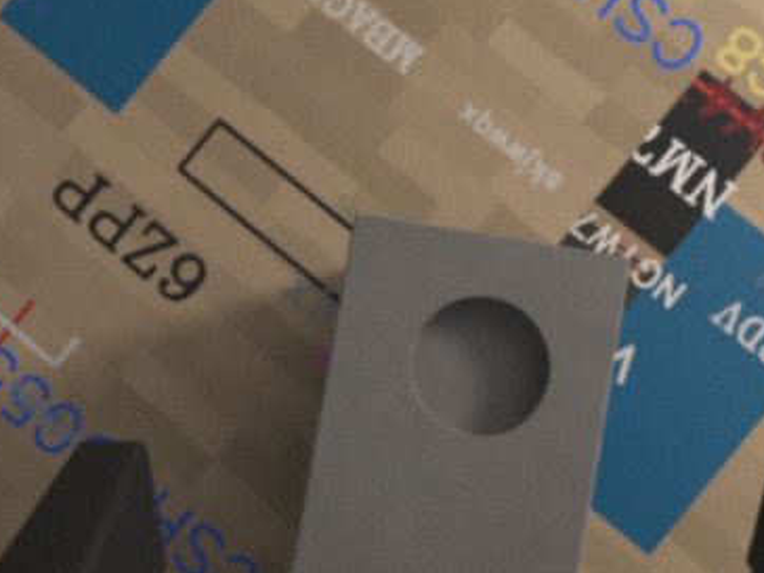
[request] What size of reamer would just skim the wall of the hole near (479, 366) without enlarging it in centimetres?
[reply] Approximately 2.7 centimeters.
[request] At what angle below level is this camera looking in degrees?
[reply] Approximately 83 degrees.
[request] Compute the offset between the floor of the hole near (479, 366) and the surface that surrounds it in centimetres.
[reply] Approximately 0.6 centimeters.
